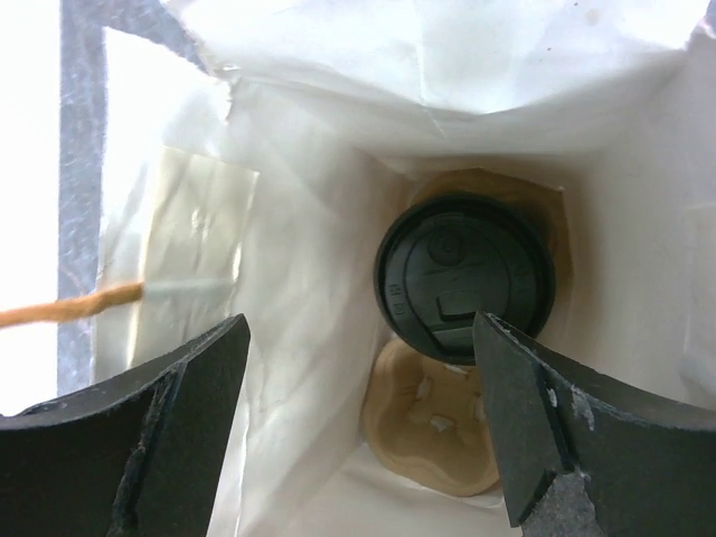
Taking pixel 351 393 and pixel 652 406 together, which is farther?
pixel 351 393

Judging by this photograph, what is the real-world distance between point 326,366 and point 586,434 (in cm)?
19.6

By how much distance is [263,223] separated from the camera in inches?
7.39

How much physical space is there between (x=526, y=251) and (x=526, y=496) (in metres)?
0.120

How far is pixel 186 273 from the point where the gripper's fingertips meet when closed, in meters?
0.062

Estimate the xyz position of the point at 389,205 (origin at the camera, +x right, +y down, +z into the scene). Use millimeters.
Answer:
(17, -43, 293)

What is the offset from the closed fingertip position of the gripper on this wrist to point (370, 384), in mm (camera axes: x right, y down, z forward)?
(6, 67, 180)

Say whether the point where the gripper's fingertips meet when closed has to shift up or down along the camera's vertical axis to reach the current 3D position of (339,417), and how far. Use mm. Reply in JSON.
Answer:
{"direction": "down", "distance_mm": 79}

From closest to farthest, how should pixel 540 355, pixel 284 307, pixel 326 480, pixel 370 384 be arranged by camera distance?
1. pixel 540 355
2. pixel 284 307
3. pixel 326 480
4. pixel 370 384

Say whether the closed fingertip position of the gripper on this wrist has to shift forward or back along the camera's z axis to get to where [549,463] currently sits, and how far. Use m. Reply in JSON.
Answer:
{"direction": "back", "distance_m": 0.061}

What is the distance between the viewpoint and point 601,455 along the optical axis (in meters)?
0.069

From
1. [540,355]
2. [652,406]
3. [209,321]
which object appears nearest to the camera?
[652,406]

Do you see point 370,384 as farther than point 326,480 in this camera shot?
Yes

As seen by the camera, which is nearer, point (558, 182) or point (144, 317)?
point (144, 317)

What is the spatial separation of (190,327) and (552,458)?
4.91 inches

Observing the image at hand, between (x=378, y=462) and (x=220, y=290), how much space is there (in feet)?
0.695

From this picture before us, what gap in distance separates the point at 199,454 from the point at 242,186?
10.0 centimetres

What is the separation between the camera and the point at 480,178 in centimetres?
27.2

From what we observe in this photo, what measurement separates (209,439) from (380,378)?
0.222m

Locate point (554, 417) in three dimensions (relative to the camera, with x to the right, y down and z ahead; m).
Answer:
(0.038, 0.029, 0.086)

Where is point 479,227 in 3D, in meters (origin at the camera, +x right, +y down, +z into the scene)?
(0.053, -0.019, 0.201)

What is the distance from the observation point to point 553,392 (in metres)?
0.088

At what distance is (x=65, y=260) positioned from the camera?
1.803 ft

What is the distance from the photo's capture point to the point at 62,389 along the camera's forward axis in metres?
0.555

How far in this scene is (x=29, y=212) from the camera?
0.538 m

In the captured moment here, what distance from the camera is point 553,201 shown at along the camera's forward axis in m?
0.266

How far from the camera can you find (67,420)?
65 mm
